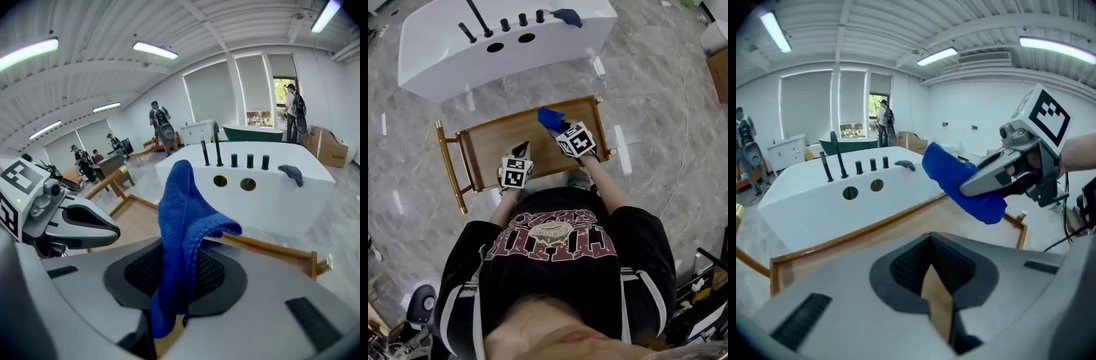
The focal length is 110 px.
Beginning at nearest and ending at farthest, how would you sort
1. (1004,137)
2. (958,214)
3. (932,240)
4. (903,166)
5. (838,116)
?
(932,240)
(1004,137)
(958,214)
(903,166)
(838,116)

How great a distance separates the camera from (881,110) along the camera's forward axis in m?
2.906

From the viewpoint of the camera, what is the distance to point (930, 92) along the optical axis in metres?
3.455

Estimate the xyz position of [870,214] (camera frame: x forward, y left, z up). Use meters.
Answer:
(0.878, 0.396, -0.299)

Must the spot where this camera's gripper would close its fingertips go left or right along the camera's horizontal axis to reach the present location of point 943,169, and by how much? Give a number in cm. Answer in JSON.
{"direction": "right", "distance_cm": 2.2}

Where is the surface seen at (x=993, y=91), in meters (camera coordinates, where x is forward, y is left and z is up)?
(1.902, -1.973, 2.418)

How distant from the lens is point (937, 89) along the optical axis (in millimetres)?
3211

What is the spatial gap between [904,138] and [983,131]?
228.1 centimetres

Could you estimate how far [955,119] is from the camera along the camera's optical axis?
309.0cm

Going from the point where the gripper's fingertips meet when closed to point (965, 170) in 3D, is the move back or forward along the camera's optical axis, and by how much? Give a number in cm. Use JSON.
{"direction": "forward", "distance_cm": 4.6}

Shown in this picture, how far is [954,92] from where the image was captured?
2775 millimetres

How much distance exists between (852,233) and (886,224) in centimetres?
8.2

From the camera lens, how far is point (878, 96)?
294.1cm

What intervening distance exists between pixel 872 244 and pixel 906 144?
2.948 meters

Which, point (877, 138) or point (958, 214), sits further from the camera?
point (877, 138)

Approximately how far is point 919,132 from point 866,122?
6.838 feet

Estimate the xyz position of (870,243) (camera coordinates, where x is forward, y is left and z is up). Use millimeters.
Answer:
(215, 105, -143)

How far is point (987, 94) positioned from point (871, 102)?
3.496m

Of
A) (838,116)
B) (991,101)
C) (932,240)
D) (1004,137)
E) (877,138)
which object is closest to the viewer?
(932,240)

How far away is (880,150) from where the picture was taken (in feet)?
4.212

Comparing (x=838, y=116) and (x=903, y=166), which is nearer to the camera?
(x=903, y=166)

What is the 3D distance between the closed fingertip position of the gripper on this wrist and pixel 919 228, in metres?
0.167

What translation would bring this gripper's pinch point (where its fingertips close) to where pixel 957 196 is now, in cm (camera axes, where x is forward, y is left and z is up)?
(5.1, -4.5, 2.8)

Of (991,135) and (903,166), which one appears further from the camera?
(991,135)

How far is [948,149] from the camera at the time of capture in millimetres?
2916

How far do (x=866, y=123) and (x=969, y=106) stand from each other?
326.6 cm

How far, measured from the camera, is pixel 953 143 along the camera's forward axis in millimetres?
3269
